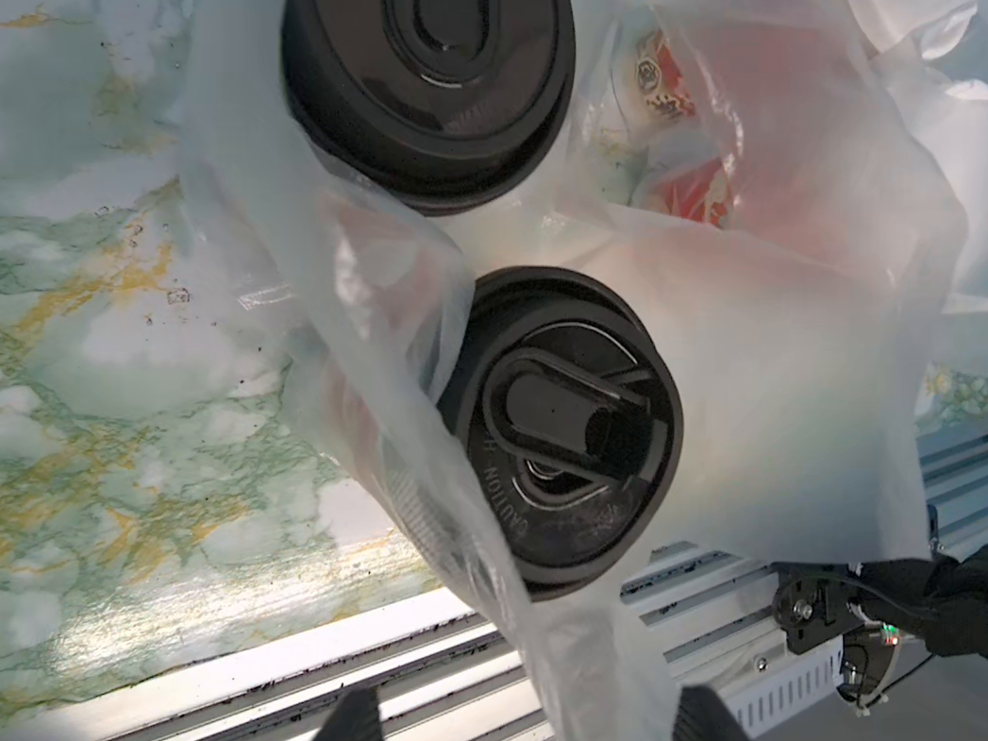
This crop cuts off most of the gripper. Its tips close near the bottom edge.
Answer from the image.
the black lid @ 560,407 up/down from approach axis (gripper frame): 0.1 cm up
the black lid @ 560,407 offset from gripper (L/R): 1.2 cm right
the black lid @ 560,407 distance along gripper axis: 8.6 cm
